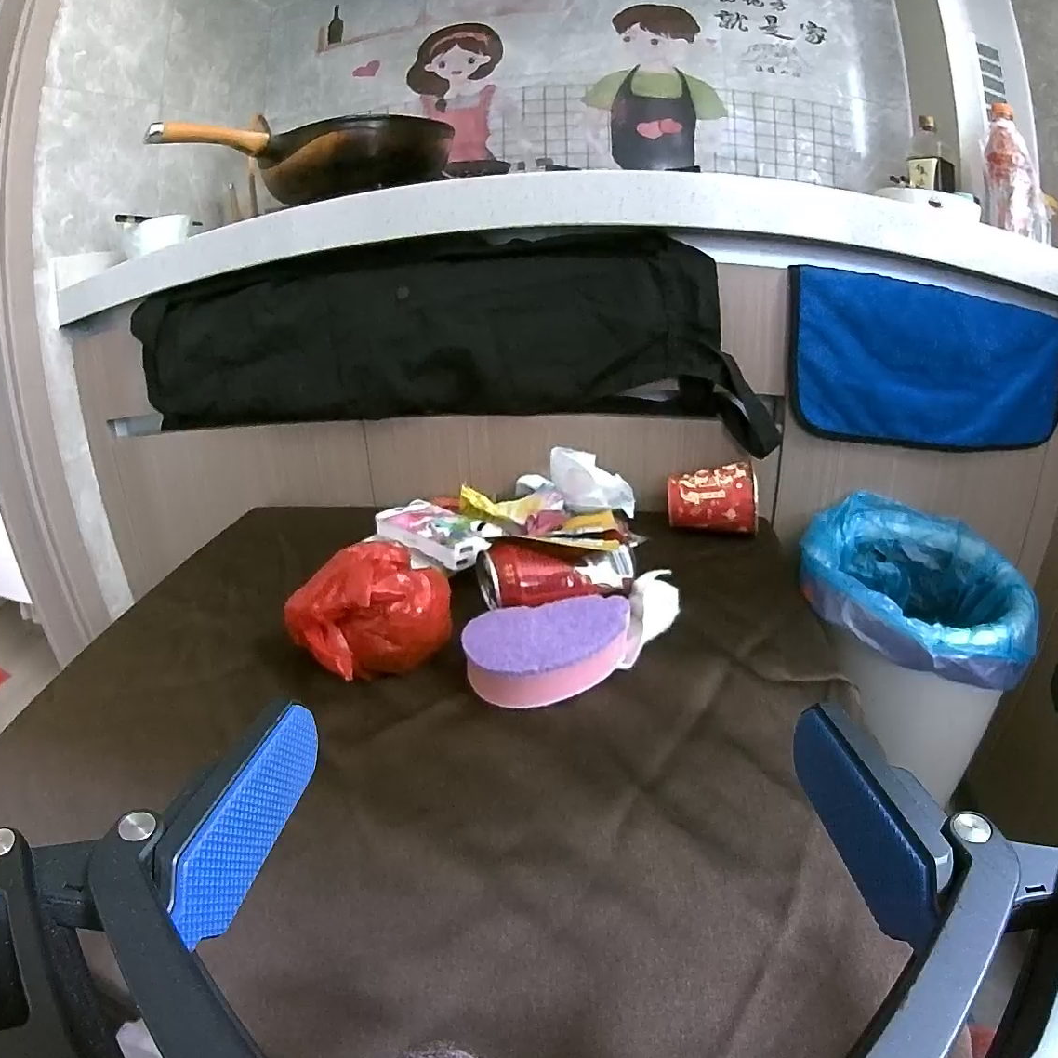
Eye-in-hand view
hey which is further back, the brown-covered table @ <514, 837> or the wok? the wok
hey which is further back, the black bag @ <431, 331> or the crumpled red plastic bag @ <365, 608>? the black bag
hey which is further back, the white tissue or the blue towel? the blue towel
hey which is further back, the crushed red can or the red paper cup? the red paper cup
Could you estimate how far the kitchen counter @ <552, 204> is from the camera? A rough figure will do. 455 mm
